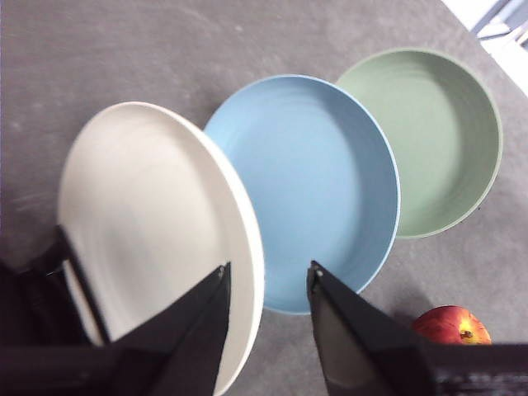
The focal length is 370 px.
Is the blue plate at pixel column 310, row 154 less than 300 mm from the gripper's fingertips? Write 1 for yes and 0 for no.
1
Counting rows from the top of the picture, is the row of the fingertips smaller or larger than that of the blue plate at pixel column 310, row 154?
larger
